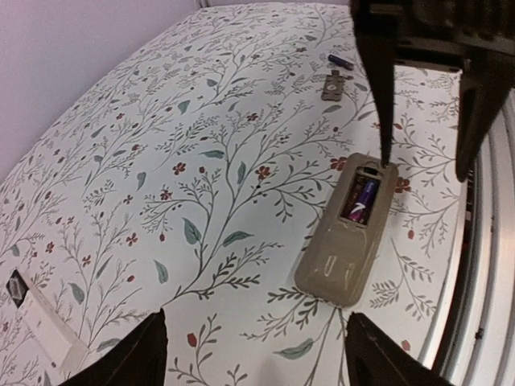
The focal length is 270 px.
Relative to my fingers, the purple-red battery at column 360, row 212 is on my right.
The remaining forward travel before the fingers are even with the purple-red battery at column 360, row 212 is 11 cm.
